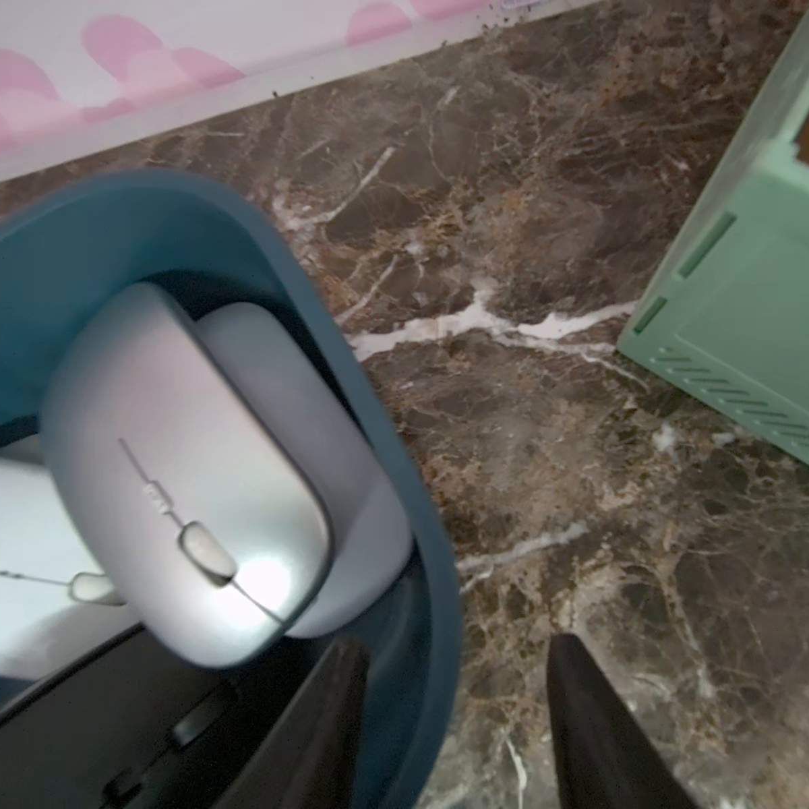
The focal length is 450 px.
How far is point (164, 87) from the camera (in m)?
0.223
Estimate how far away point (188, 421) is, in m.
0.115
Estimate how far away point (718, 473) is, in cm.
15.7
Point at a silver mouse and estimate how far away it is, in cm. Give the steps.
Location: (195, 512)
Edges: (87, 546), (259, 421)
Span in pixels = √((259 - 87)² + (546 - 421)²) = 213 px
Real span ≈ 5.3 cm
Depth = focal length · real span / span in pixels = 450 · 5.3 / 213 = 11.2 cm
